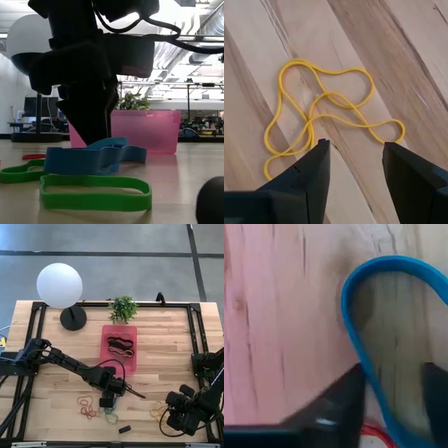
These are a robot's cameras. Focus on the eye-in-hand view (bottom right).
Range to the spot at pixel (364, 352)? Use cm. 10.5 cm.
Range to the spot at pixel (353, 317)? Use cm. 10.7 cm.
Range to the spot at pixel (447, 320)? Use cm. 10.0 cm.
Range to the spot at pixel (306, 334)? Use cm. 11.3 cm.
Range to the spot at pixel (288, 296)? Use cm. 11.3 cm.
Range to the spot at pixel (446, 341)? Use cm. 10.1 cm.
